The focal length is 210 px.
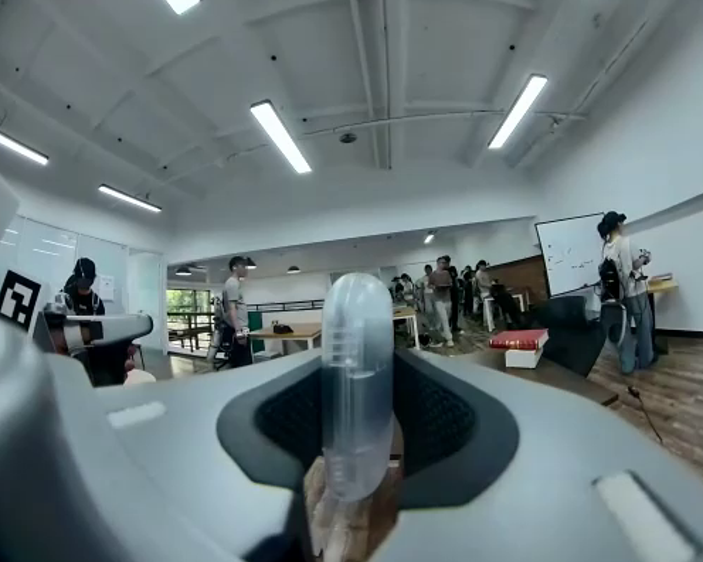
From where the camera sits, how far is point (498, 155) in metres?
2.986

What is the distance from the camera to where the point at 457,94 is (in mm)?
1846

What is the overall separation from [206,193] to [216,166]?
1.172 metres

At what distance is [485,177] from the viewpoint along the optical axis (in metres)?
3.165

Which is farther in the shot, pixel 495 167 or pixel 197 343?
pixel 197 343

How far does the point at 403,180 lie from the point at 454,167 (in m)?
1.011

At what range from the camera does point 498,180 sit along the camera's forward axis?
3114 millimetres

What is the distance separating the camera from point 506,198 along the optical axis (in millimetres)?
3088

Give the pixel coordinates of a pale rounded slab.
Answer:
[355,373]

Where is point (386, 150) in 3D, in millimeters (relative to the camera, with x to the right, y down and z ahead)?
(534, -2090, 3004)

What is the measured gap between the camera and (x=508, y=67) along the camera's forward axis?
128.0 cm

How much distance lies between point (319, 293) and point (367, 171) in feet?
10.846

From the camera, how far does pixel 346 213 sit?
365.1cm

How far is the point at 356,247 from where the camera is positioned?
18.271ft

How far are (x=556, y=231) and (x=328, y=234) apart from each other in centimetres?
342.7

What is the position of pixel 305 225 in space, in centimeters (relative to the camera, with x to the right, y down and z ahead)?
(-85.0, -99.0, 377.8)

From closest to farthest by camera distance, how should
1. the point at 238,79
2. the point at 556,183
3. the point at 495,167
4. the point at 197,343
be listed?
the point at 238,79, the point at 556,183, the point at 495,167, the point at 197,343

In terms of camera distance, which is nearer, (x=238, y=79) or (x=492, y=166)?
(x=238, y=79)
